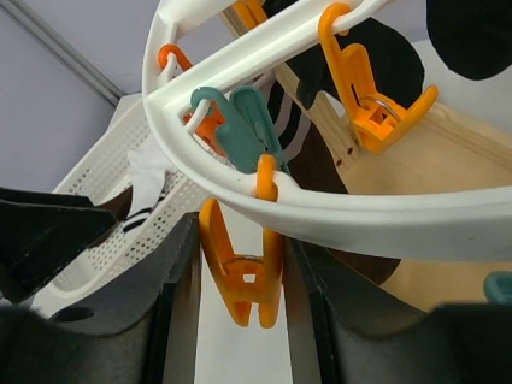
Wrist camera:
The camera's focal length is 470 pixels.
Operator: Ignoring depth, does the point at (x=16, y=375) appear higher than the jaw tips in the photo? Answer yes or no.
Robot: No.
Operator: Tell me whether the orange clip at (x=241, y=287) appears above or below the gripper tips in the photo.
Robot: Below.
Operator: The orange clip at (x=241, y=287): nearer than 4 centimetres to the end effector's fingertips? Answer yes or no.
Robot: Yes.
